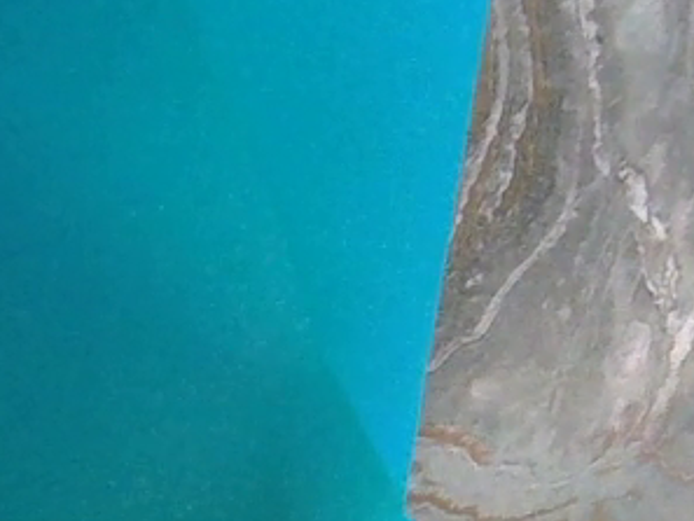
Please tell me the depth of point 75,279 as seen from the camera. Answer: Its depth is about 2.5 inches.
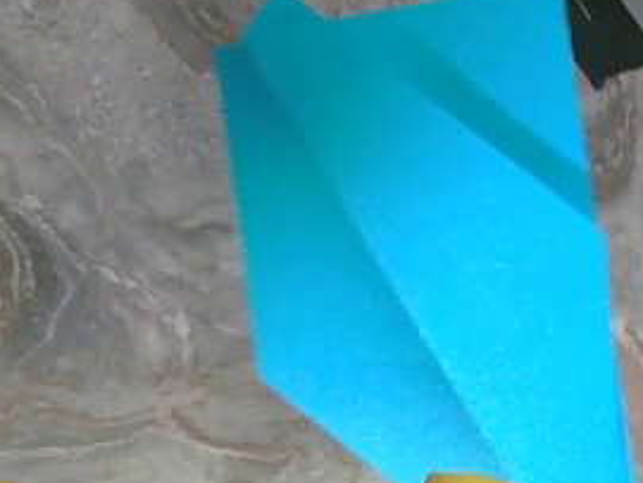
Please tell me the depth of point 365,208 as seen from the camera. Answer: Its depth is about 9.3 inches.
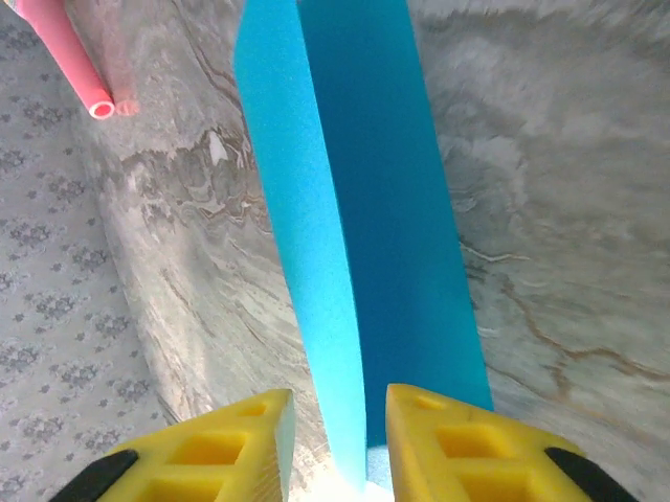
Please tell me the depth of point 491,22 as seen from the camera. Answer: Its depth is about 3.5 inches.
